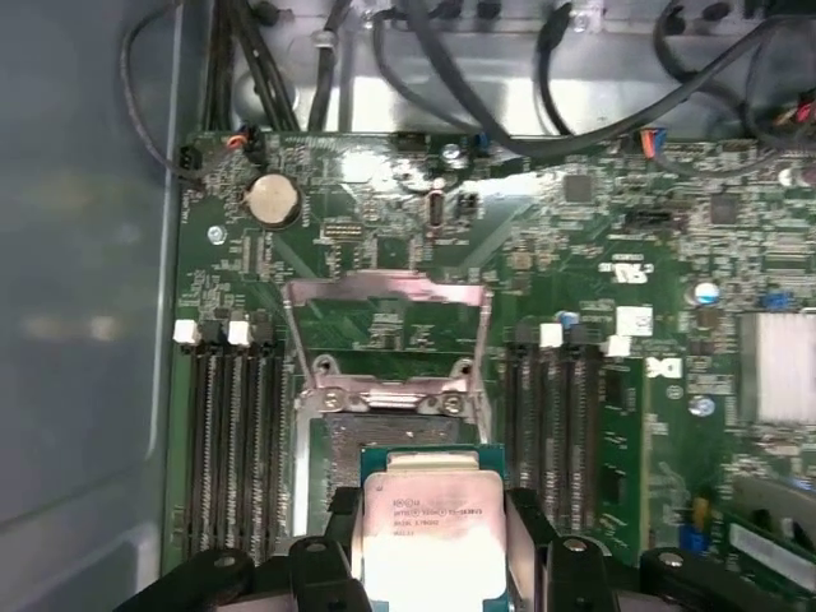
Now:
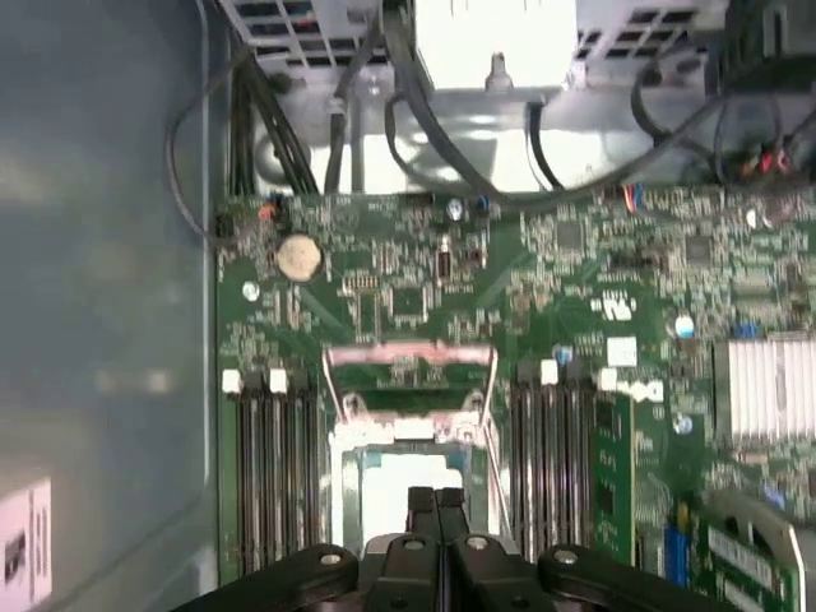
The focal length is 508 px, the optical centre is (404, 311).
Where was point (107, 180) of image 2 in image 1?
[33, 58]
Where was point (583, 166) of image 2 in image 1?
[596, 116]
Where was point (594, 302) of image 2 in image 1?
[604, 264]
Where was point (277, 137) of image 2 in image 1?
[258, 70]
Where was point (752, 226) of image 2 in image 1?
[786, 185]
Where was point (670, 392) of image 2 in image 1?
[687, 369]
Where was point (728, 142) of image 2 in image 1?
[760, 96]
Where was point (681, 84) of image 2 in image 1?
[707, 34]
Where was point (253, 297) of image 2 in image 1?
[219, 242]
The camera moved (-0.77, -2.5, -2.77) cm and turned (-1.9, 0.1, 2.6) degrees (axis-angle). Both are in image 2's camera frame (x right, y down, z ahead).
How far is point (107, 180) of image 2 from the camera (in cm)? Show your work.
In image 1: (33, 58)
Lens distortion: small
Without the rotation = (33, 58) rotated by (1.9, -0.1, -2.6) degrees = (14, 54)
Shift in y = 54 − 180 = -126 px
Pixels from centre = 54 − 311 = -257 px
Depth = (focal length × move down − pixels from centre × move ahead) / shift = (508 × (-2.5) − (-257) × (-2.77)) / (-126) = (-1270 − 711.89) / (-126) = -1981.89 / (-126) = 15.7 cm
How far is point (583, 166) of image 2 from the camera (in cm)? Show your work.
In image 1: (596, 116)
Lens distortion: small
Without the rotation = (596, 116) rotated by (1.9, -0.1, -2.6) degrees = (588, 88)
Shift in y = 88 − 166 = -78 px
Pixels from centre = 88 − 311 = -223 px
Depth = (focal length × move down − pixels from centre × move ahead) / shift = (508 × (-2.5) − (-223) × (-2.77)) / (-78) = (-1270 − 617.71) / (-78) = -1887.71 / (-78) = 24.2 cm
